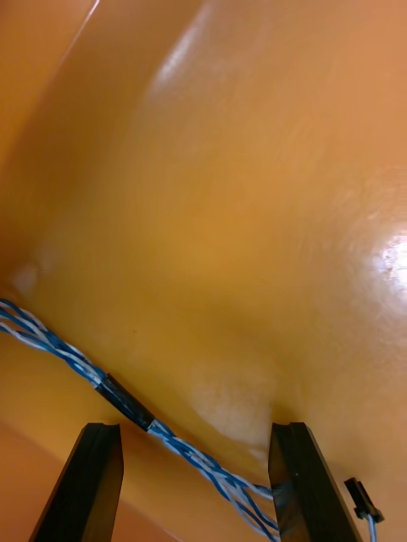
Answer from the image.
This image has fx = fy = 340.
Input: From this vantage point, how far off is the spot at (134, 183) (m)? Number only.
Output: 0.09
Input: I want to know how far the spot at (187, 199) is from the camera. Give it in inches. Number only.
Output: 3
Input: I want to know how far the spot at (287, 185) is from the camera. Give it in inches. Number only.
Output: 3
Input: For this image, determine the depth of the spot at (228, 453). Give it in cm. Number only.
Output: 11
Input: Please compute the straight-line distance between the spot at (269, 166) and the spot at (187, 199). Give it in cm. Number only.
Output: 2
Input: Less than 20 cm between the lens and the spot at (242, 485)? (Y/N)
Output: Y
